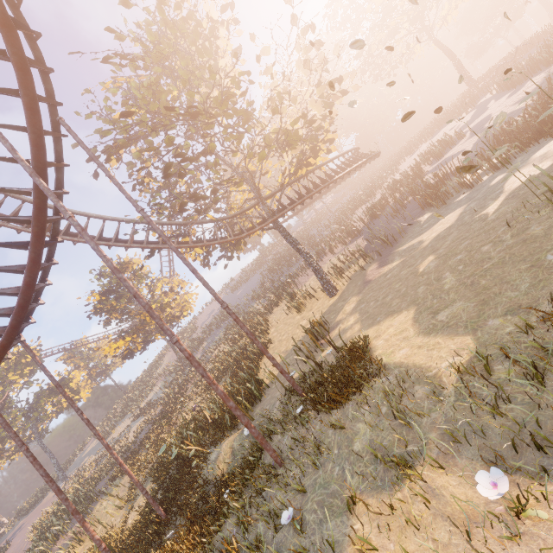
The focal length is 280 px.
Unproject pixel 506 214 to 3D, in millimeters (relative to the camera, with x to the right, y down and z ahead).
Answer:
(7007, -1880, 8414)

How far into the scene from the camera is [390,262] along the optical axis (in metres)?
15.4

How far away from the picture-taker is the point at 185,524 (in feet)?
30.8

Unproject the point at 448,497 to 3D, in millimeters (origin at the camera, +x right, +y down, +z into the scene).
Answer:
(2165, 2773, 3473)

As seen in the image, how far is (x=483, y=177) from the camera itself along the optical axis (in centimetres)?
1527

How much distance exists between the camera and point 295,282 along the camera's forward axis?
30.5 m

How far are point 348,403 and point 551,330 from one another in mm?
3893

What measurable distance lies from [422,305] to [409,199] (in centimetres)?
1667

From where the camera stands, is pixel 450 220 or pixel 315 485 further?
pixel 450 220

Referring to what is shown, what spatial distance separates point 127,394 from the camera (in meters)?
54.3

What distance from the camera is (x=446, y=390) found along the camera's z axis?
4.76 meters

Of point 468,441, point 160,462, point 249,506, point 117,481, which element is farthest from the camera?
point 117,481

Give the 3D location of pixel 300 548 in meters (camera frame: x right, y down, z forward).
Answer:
(0.36, 4.17, 4.25)

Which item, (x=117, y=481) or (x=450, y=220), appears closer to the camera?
(x=450, y=220)

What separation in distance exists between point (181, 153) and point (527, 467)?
592 inches

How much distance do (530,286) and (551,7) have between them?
258 feet

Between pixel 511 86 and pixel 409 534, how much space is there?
34283mm

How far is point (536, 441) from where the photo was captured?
3.09 m

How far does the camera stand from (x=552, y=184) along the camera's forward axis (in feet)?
25.3

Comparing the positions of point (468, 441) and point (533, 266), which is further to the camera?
point (533, 266)

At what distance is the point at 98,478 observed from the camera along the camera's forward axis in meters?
25.2

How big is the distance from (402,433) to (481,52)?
228 feet

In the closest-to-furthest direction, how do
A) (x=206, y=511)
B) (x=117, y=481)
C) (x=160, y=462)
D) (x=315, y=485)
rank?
(x=315, y=485) → (x=206, y=511) → (x=160, y=462) → (x=117, y=481)
